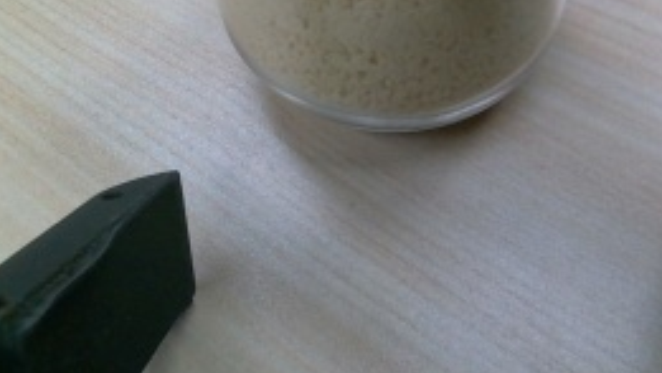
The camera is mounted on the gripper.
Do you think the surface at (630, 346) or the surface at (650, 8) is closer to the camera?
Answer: the surface at (630, 346)
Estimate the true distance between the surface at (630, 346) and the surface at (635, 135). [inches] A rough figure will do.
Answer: 2 inches
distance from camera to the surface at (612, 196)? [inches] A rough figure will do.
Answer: 5 inches
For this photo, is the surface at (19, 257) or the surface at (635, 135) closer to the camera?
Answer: the surface at (19, 257)
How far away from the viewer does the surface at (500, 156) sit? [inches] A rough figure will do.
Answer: 5 inches
